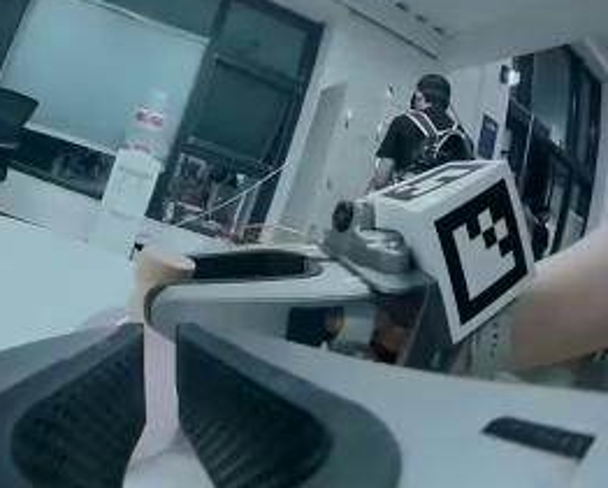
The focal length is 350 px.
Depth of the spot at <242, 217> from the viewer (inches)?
118.0 in.
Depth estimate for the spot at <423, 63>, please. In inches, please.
125.3 in.
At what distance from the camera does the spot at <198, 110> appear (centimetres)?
260.7 cm.
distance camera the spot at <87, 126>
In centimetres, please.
222.7 cm.
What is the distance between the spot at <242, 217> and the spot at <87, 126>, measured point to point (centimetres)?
151.3 cm.
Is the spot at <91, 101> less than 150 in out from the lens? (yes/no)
Yes.
